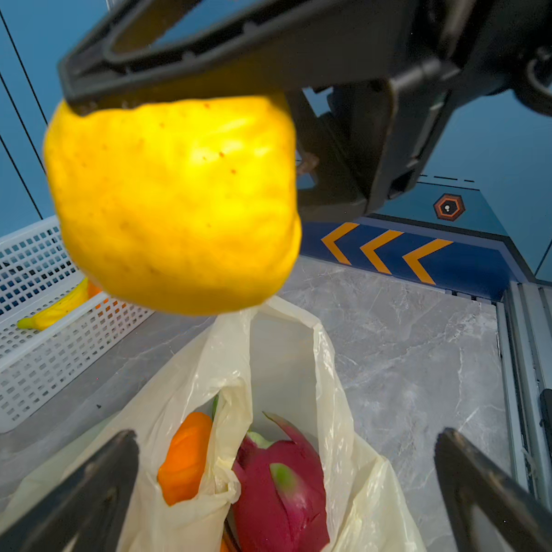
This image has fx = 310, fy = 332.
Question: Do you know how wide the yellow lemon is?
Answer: 59 millimeters

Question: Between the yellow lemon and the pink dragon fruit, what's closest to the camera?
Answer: the yellow lemon

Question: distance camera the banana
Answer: 473 millimeters

